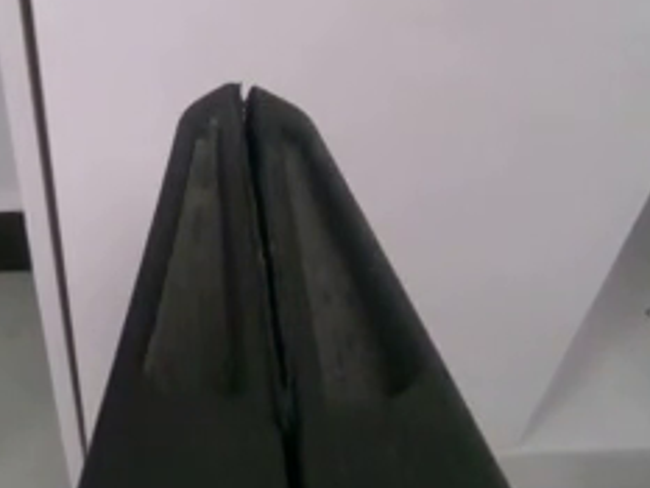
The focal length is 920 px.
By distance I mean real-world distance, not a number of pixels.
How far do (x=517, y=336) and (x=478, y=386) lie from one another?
0.166 ft

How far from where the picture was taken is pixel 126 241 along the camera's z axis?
0.45 metres

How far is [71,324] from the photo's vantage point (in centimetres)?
51.0

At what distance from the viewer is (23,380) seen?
769 mm

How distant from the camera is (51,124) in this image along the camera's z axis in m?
0.39

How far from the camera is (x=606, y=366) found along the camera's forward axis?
67.3cm

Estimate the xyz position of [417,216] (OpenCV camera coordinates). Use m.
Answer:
(0.042, -0.014, 0.457)

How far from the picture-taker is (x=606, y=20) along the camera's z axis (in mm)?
378

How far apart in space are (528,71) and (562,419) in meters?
0.32

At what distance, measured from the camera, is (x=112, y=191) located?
424mm

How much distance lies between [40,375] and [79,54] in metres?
0.48

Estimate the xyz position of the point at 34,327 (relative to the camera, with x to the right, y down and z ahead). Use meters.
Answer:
(-0.262, 0.076, 0.803)

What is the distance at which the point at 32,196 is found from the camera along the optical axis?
0.42m

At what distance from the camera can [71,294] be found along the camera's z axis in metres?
0.48

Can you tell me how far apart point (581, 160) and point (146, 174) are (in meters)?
0.20

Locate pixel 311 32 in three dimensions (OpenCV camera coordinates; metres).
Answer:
(-0.007, -0.085, 0.365)
